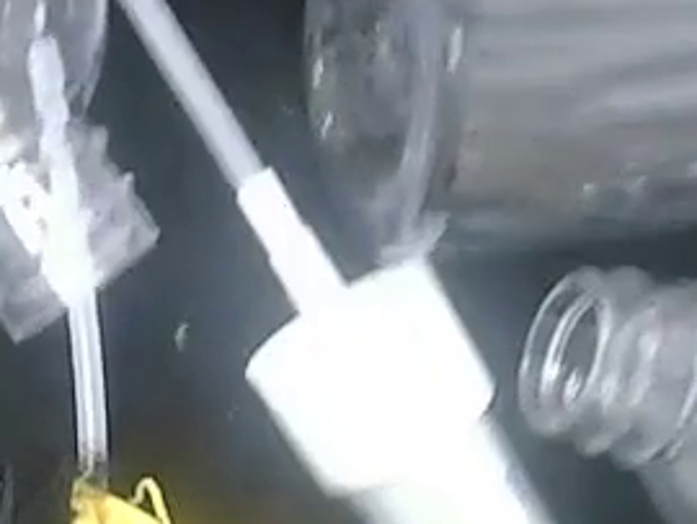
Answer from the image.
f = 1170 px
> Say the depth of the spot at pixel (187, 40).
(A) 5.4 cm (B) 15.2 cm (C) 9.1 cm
B
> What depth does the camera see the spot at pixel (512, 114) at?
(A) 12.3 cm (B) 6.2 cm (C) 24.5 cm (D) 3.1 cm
A
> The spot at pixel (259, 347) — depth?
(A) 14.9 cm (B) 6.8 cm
A
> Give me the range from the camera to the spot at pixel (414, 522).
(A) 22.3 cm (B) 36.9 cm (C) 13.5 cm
C
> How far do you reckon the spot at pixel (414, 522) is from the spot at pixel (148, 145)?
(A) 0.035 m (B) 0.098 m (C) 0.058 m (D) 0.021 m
C
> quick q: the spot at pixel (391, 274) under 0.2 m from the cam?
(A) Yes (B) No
A
